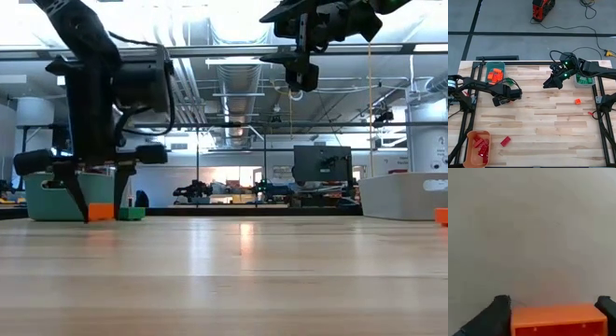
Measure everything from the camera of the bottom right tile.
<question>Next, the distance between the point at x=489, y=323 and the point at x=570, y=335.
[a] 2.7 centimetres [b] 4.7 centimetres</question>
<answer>[a] 2.7 centimetres</answer>
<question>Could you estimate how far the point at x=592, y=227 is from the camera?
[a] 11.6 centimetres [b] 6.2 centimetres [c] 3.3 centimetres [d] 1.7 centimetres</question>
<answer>[a] 11.6 centimetres</answer>
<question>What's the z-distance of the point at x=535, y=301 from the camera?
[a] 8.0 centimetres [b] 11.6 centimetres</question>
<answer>[b] 11.6 centimetres</answer>
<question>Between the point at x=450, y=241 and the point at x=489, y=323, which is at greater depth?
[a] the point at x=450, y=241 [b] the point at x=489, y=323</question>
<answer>[a] the point at x=450, y=241</answer>
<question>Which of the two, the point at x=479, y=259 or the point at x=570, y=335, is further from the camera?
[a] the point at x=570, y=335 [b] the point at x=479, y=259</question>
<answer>[b] the point at x=479, y=259</answer>
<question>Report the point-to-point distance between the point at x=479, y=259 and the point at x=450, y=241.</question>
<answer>1.4 centimetres</answer>
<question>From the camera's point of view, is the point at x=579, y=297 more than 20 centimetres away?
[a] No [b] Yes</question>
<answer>[a] No</answer>
